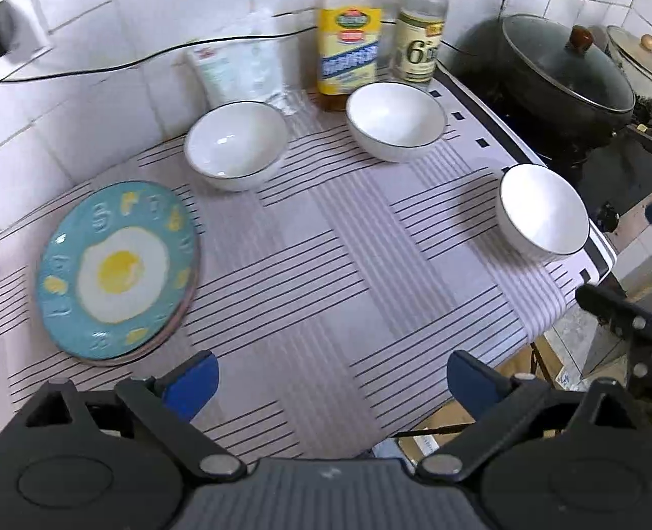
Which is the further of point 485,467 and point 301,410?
point 301,410

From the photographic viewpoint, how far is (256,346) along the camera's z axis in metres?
0.35

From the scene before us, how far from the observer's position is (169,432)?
0.07 meters

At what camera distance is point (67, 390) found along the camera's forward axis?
0.252 feet

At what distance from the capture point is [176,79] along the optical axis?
416 millimetres

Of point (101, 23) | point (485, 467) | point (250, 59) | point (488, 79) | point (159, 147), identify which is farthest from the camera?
point (488, 79)

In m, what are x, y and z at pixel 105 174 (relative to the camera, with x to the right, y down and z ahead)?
(-0.305, -0.128, 0.454)

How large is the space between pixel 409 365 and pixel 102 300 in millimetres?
319

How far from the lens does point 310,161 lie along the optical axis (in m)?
0.46

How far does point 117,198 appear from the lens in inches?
15.49

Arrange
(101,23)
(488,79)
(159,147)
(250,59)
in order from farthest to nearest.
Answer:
(488,79), (159,147), (250,59), (101,23)

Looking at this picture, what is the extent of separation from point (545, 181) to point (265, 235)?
0.33 m

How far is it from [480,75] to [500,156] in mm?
286

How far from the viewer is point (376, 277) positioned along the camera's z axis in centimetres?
38.5

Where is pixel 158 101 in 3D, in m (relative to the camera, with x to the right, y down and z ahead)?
(-0.218, -0.214, 0.429)

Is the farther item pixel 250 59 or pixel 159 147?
pixel 159 147

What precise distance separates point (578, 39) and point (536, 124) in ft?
0.55

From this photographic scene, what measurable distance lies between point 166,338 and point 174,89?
31.3 cm

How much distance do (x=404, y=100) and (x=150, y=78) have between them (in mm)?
324

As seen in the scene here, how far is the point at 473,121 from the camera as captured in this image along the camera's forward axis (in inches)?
19.61

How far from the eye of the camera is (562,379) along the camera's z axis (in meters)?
1.04

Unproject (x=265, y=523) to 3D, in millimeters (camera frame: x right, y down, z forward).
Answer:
(-9, 38, 46)
